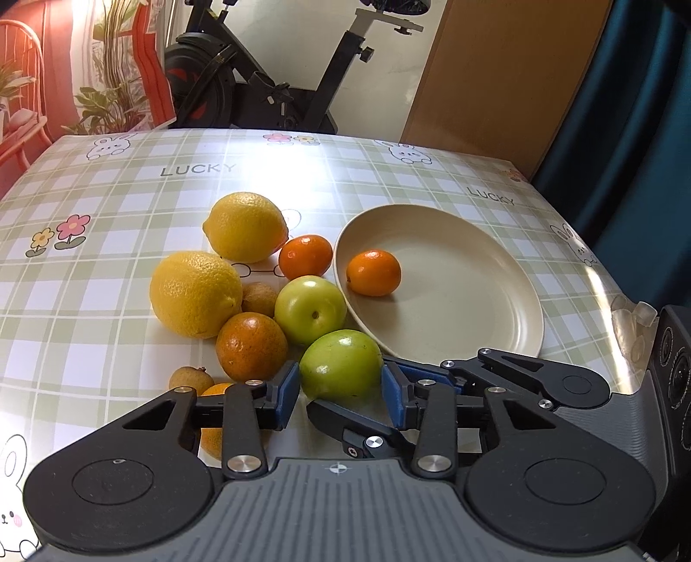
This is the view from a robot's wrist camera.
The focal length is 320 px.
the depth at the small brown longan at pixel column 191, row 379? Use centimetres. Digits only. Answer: 16.4
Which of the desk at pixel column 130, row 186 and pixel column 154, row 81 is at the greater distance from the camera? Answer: pixel column 154, row 81
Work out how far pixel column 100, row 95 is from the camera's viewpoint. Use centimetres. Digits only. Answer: 65.7
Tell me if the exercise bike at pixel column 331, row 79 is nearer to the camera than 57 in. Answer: yes
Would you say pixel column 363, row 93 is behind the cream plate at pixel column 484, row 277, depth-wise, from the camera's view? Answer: yes
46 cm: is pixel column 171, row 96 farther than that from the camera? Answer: yes
